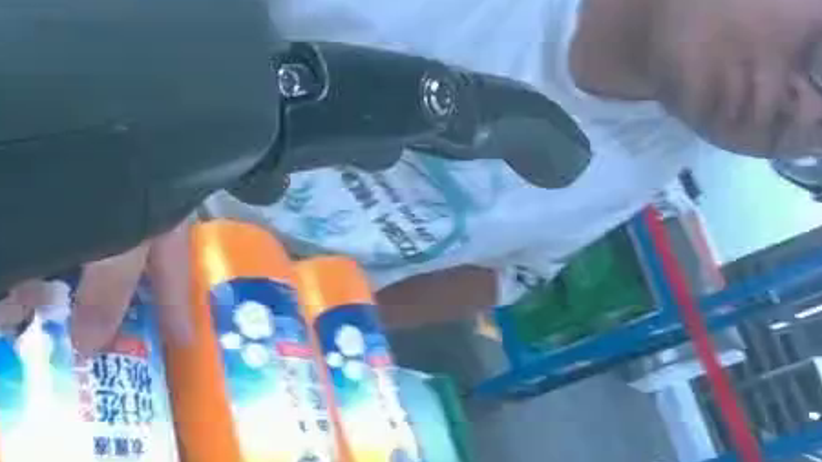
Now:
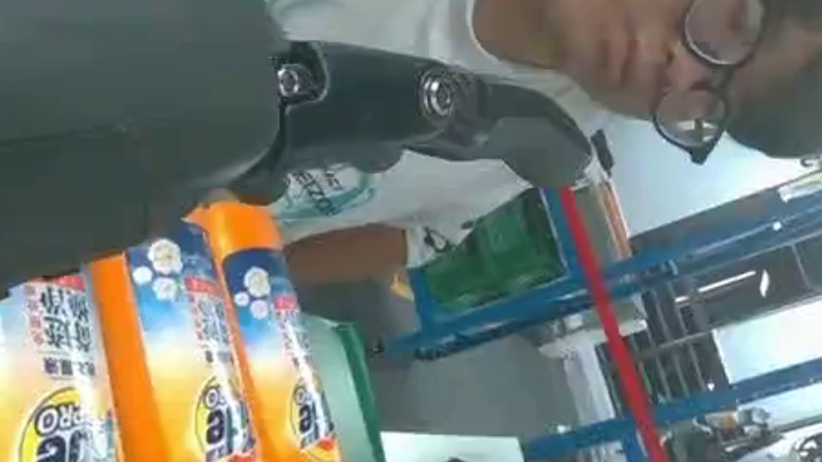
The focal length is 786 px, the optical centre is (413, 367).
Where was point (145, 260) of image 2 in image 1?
[232, 324]
